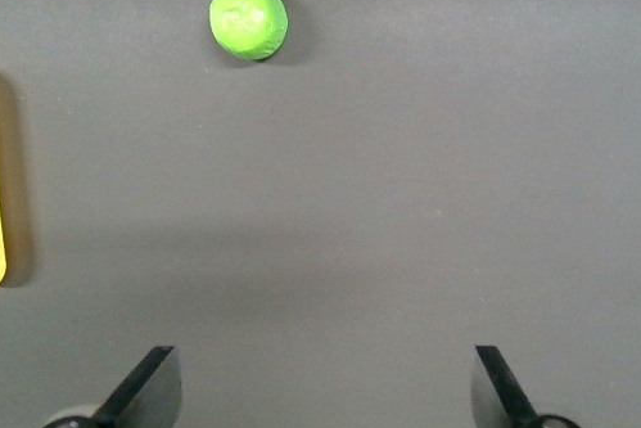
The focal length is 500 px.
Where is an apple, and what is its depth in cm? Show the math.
Position in the image: (249, 19)
Edge pixels: (211, 1), (284, 38)
Apparent size = √((284 − 211)² + (38 − 1)²) = 82 px
Real size ≈ 8.0 cm
Depth = focal length × real size / apparent size = 500 × 8.0 / 82 = 48.8 cm
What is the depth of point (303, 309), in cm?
61.0
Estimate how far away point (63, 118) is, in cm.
56.8
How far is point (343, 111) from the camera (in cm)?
55.9
